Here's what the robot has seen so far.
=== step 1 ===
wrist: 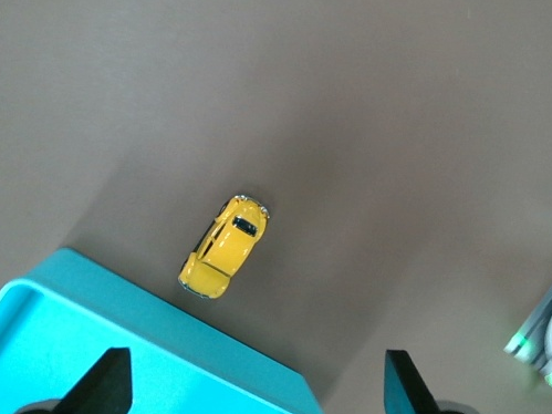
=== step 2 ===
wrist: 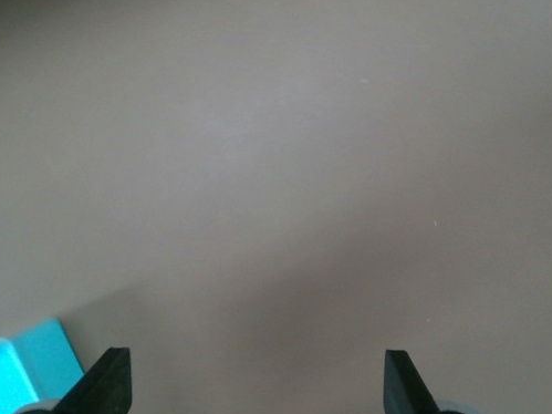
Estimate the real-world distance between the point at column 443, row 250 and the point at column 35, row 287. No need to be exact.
0.50 m
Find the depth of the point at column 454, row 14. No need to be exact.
0.49 m
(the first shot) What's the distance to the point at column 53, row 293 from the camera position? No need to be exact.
0.29 m
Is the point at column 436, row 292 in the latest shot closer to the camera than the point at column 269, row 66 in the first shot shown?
No
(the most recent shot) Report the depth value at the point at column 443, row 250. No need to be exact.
0.52 m
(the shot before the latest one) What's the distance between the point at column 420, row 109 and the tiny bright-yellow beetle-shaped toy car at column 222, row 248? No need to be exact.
0.24 m
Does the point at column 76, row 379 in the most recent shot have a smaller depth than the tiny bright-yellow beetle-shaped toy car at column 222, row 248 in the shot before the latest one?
No
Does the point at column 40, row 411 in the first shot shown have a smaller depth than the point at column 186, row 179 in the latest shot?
Yes
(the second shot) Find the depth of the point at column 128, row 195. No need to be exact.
0.52 m
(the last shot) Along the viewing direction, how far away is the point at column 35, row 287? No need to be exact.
0.54 m
